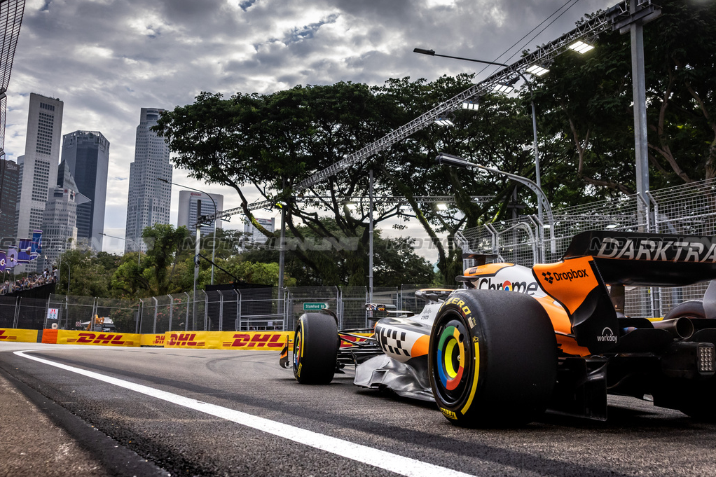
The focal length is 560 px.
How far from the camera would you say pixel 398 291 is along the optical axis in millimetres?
19484

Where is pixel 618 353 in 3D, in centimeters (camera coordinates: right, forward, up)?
(122, 259, -54)

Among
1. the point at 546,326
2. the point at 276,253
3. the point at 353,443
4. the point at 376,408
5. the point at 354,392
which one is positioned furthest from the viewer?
the point at 276,253

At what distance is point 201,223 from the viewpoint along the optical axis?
121ft

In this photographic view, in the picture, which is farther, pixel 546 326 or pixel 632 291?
pixel 632 291

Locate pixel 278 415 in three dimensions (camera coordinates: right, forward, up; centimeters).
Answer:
(-42, 299, -94)

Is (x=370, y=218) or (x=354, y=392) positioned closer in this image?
(x=354, y=392)

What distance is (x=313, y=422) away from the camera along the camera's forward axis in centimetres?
278

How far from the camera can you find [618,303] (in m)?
3.47

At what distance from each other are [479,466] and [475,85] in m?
20.3

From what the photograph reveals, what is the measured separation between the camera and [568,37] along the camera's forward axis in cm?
1586

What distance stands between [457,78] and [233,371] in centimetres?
2305

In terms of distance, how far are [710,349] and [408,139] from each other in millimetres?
26282

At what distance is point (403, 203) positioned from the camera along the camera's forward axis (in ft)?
97.6

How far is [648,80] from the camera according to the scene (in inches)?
662

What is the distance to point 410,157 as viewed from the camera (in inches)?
1125

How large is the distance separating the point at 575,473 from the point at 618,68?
718 inches

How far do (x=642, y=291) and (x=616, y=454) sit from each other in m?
8.74

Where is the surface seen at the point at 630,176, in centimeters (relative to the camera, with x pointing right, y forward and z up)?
(1083, 2208, 246)

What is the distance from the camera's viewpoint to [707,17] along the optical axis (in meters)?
15.9

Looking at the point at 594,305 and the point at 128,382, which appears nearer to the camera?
the point at 594,305

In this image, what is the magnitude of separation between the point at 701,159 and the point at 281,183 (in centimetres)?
1866

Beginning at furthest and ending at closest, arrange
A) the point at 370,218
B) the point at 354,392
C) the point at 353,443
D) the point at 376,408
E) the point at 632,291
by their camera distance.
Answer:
the point at 370,218, the point at 632,291, the point at 354,392, the point at 376,408, the point at 353,443
